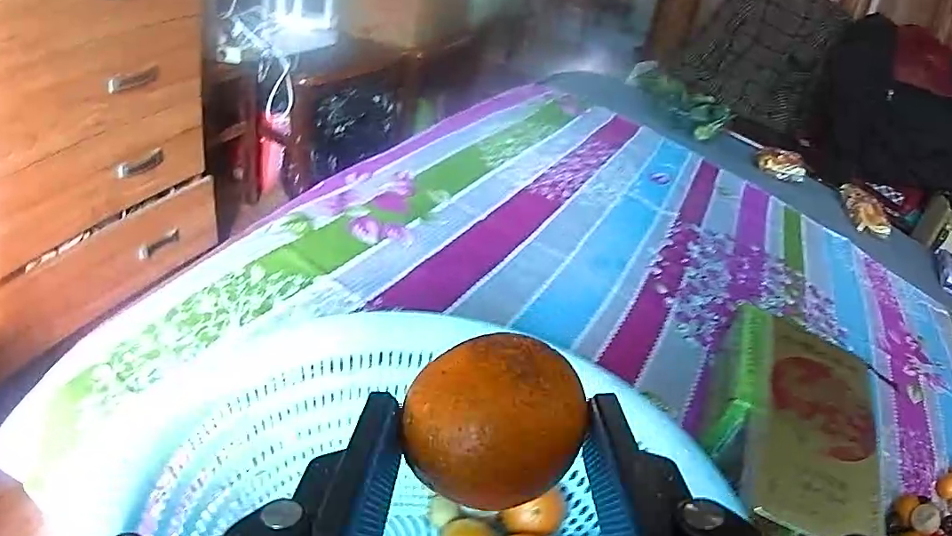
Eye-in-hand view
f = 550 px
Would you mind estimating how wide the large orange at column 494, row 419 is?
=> 1.5 inches
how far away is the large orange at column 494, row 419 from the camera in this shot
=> 4.0 inches
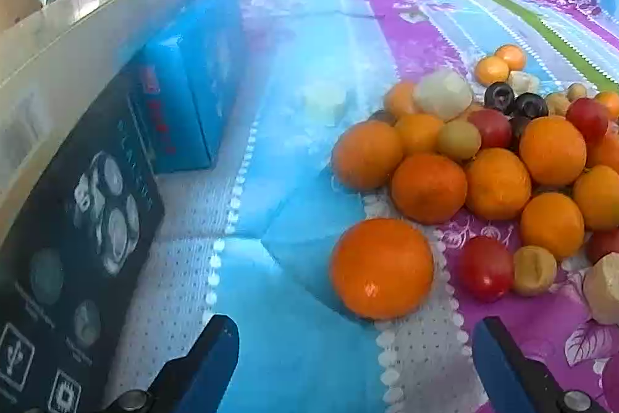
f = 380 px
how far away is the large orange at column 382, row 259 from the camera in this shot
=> 5.8 inches
